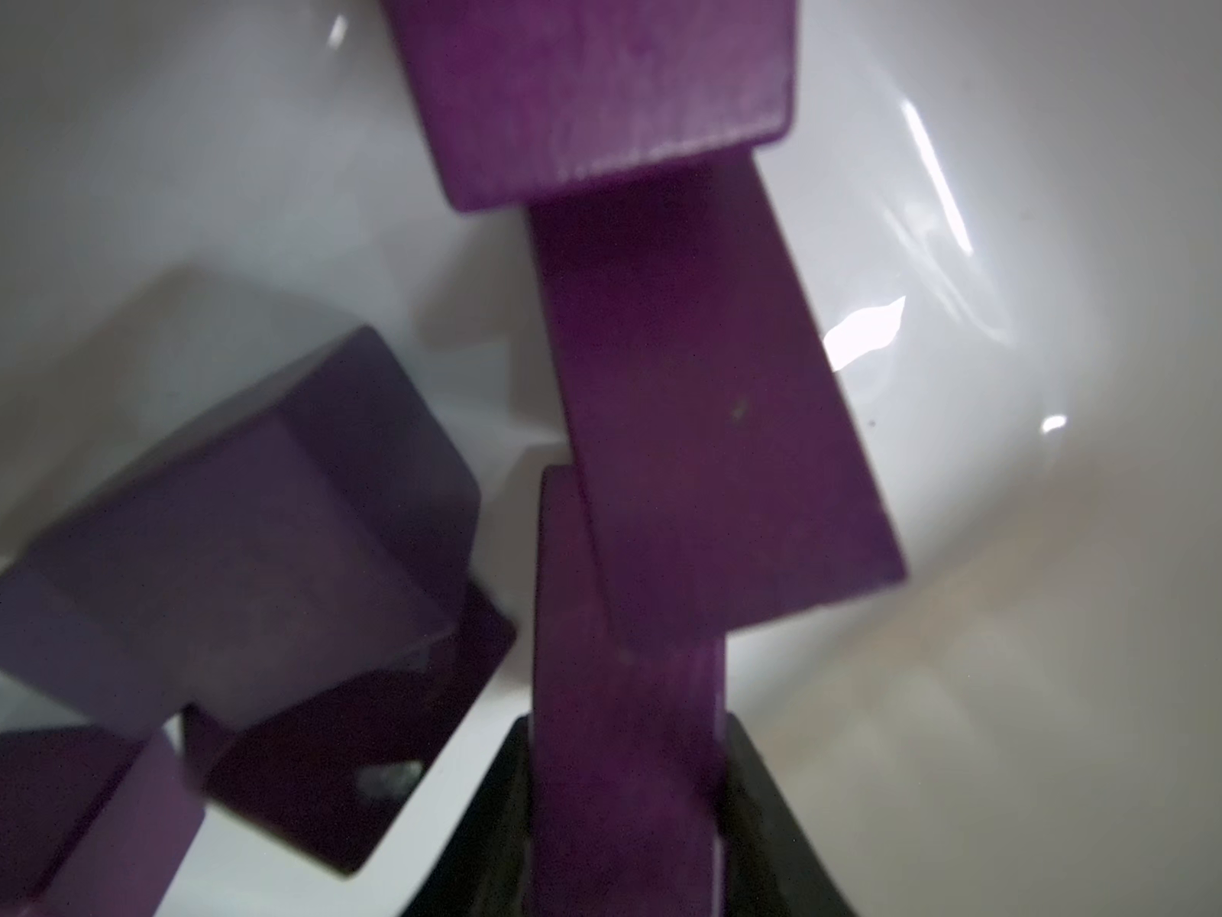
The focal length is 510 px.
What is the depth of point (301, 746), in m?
0.072
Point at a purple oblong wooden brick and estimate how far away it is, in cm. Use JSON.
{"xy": [623, 717], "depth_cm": 7.6}
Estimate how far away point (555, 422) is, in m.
0.082
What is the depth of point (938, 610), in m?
0.106
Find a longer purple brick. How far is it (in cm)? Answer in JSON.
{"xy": [567, 93], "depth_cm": 3.8}
